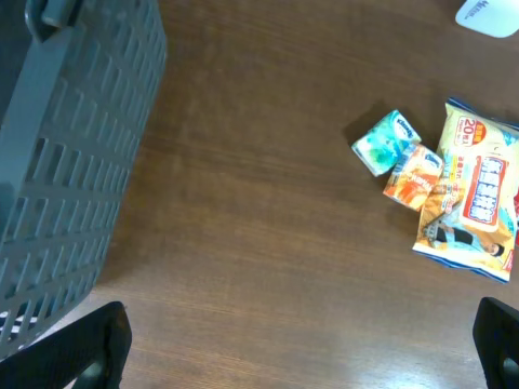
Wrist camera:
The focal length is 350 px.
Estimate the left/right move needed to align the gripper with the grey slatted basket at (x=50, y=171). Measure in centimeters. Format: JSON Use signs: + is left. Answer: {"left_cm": 15.8}
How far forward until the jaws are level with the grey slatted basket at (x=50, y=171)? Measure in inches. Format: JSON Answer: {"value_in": 5.1}
